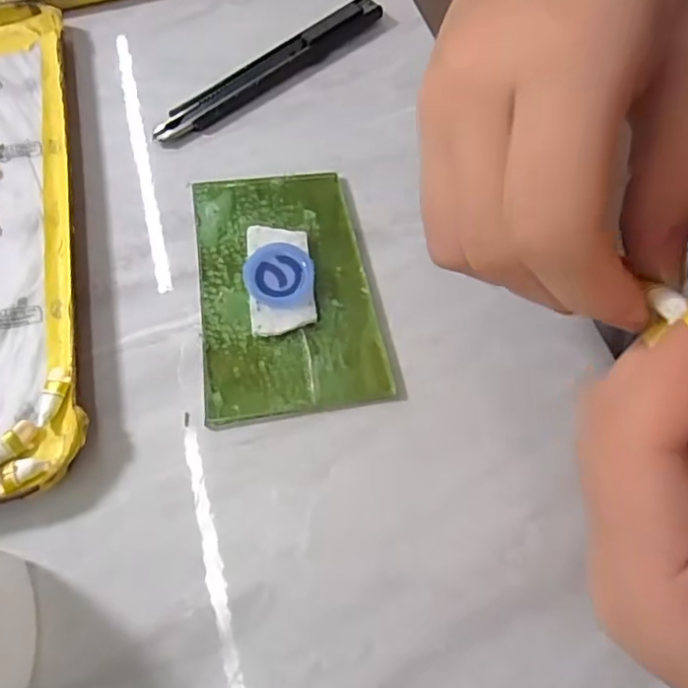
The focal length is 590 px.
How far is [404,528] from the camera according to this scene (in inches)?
8.18

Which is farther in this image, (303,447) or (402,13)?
(402,13)

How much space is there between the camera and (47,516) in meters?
0.197

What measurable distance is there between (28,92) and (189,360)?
0.535 feet

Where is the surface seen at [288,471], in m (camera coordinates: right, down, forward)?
(-0.020, 0.043, 0.211)

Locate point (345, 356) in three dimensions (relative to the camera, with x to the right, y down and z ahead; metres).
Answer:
(0.000, 0.004, 0.222)

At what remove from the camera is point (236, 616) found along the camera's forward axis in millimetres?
193

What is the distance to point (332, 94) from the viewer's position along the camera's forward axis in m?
0.277

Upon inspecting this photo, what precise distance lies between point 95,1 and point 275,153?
142mm

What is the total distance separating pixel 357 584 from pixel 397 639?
1.9 centimetres

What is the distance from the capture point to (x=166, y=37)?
11.11 inches

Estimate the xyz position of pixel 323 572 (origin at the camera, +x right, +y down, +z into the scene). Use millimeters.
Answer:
(-8, 72, 200)

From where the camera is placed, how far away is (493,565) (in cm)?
20.5

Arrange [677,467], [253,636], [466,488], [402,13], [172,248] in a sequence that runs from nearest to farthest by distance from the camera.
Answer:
[677,467]
[253,636]
[466,488]
[172,248]
[402,13]

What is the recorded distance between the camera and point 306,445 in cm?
21.5

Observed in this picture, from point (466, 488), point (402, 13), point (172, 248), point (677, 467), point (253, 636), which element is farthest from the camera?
point (402, 13)

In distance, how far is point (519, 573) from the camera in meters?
0.204

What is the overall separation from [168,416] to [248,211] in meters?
0.090

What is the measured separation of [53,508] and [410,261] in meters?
0.161

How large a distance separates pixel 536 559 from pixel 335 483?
0.220 ft

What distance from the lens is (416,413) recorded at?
222 mm

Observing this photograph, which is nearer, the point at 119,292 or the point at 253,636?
the point at 253,636

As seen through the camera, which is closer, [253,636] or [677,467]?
[677,467]
